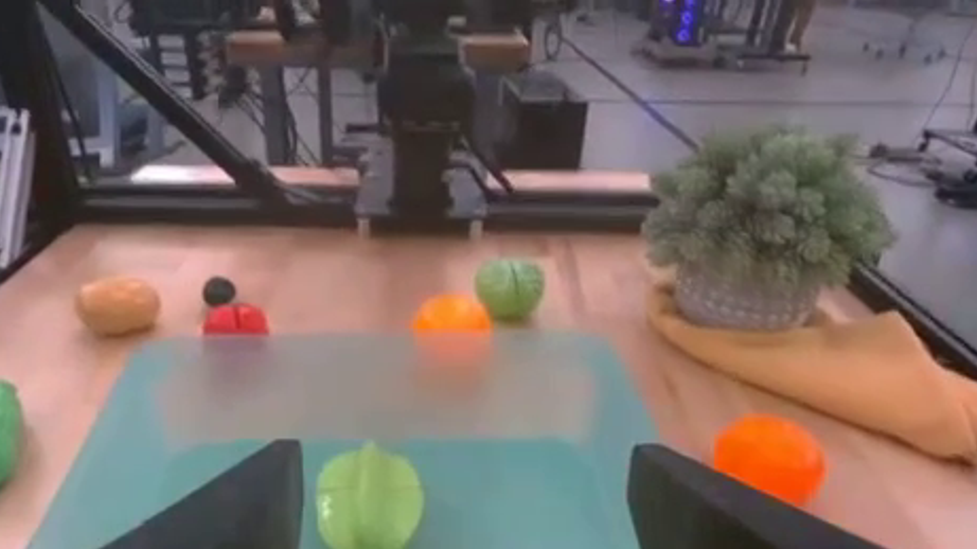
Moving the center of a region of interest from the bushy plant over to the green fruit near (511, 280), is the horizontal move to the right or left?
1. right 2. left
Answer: 2
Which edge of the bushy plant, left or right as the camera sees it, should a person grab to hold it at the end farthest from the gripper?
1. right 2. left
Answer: 1
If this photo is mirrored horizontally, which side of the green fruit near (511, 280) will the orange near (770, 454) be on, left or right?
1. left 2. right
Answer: 1
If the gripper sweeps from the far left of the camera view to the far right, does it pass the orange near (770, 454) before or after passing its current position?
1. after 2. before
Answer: 1
